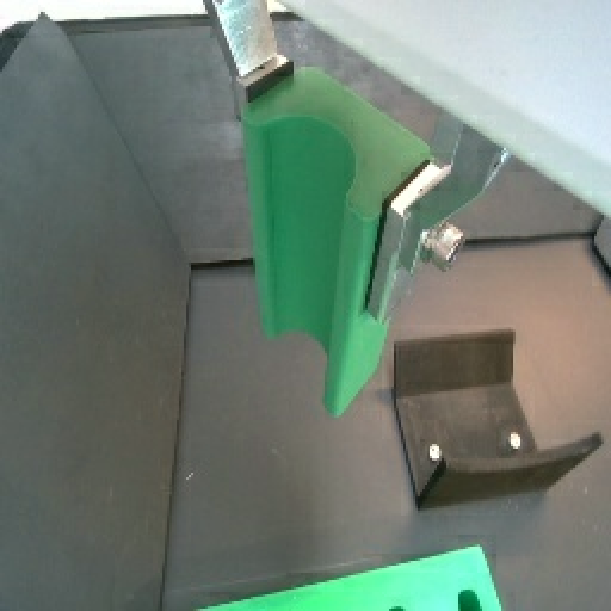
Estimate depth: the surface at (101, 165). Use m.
About 0.373 metres from the camera.
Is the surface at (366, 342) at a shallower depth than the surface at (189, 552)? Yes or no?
yes
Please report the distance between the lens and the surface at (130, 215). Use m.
The surface at (130, 215) sits about 0.380 metres away.
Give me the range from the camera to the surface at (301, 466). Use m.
I'd say 0.331 metres.
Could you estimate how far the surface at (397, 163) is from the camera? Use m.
0.123 metres or so.
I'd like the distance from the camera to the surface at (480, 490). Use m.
I'd estimate 0.301 metres.
